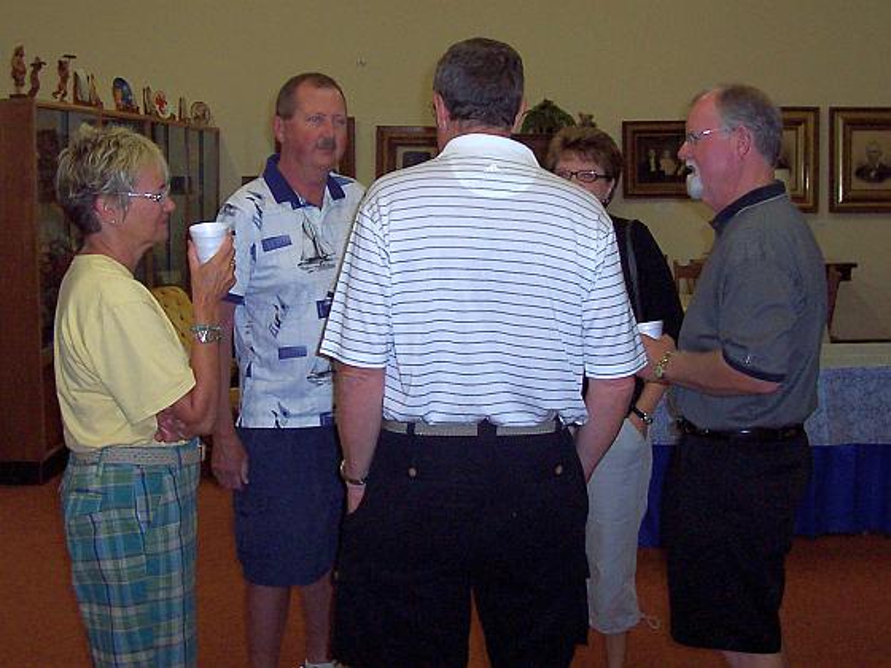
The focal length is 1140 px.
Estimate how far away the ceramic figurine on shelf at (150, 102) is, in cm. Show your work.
Opposite edges: (145, 85), (151, 115)
Physical span ≈ 20.1 cm
Apparent span = √((151 − 145)² + (115 − 85)²) = 31 px
Depth = focal length × physical span / apparent span = 1140 × 20.1 / 31 = 739.2 cm
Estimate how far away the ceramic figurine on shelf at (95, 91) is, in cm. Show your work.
Opposite edges: (88, 74), (99, 108)
Physical span ≈ 20.6 cm
Apparent span = √((99 − 88)² + (108 − 74)²) = 36 px
Depth = focal length × physical span / apparent span = 1140 × 20.6 / 36 = 652.3 cm
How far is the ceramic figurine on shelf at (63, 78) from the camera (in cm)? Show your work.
Opposite edges: (65, 54), (62, 102)
Physical span ≈ 27.6 cm
Apparent span = √((65 − 62)² + (102 − 54)²) = 48 px
Depth = focal length × physical span / apparent span = 1140 × 27.6 / 48 = 655.5 cm
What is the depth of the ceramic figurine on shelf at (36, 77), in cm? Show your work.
Opposite edges: (39, 57), (29, 97)
Physical span ≈ 22.5 cm
Apparent span = √((39 − 29)² + (97 − 57)²) = 41 px
Depth = focal length × physical span / apparent span = 1140 × 22.5 / 41 = 625.6 cm
